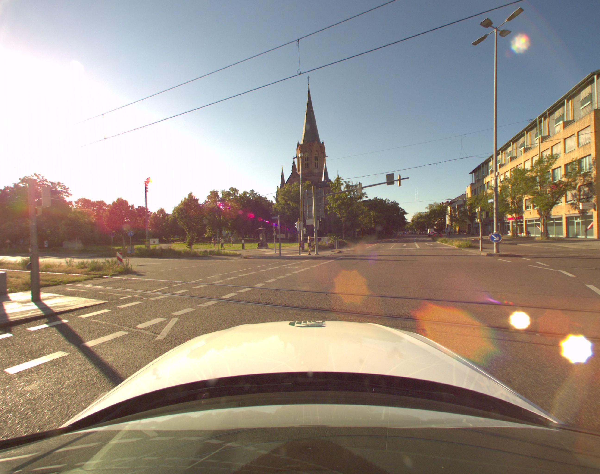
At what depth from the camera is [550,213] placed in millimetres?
35279

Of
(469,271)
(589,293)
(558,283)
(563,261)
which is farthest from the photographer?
(563,261)

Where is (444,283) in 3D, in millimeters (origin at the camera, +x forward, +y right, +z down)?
(6793, 4243, 1429)

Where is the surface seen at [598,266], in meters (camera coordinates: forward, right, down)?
(9.17, 12.03, 1.22)

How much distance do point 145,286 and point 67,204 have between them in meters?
82.1

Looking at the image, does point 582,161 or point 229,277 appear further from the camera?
point 582,161

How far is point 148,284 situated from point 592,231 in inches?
1780

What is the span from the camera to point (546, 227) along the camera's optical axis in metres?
36.8

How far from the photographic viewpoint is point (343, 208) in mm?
45419

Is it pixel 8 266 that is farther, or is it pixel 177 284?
pixel 8 266

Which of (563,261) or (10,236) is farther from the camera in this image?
(10,236)

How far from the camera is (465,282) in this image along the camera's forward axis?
22.3 ft

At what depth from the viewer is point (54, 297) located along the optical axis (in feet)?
21.2

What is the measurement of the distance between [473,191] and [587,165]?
4794cm

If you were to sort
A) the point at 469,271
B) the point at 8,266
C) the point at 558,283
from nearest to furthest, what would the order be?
the point at 558,283 < the point at 469,271 < the point at 8,266

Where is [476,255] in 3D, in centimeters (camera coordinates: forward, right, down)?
(1446, 1107, 128)

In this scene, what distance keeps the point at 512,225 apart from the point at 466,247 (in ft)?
130

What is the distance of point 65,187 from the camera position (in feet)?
212

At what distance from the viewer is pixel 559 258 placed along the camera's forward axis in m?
12.0

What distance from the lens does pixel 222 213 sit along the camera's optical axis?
7346 cm

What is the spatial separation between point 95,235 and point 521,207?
116 metres

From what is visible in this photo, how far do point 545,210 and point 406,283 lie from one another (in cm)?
3863

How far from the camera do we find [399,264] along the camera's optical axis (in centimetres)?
1170
